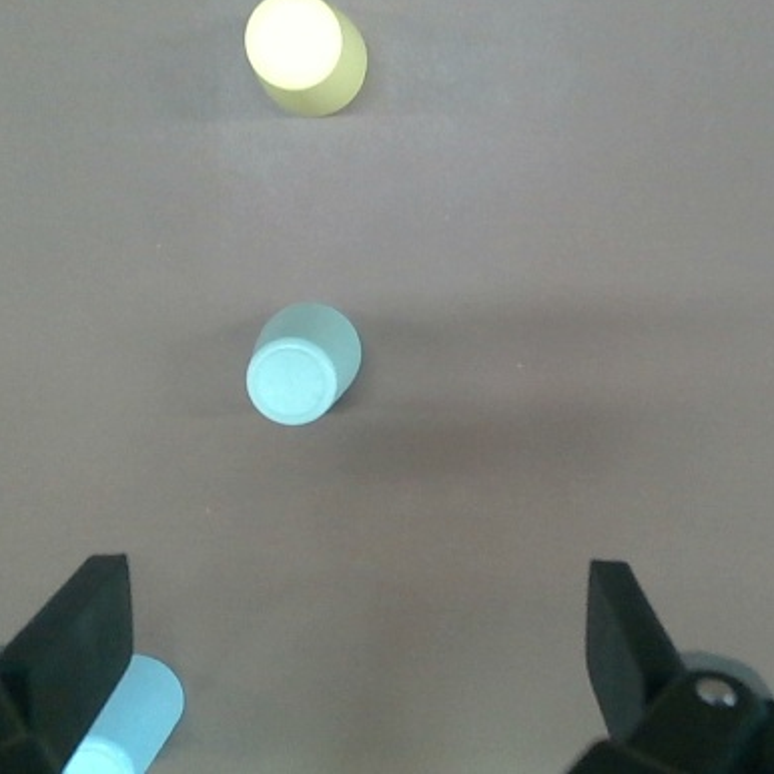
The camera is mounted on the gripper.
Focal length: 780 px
Query: Point to the yellow cup, then give the depth in cm.
Result: (303, 53), 44.7 cm
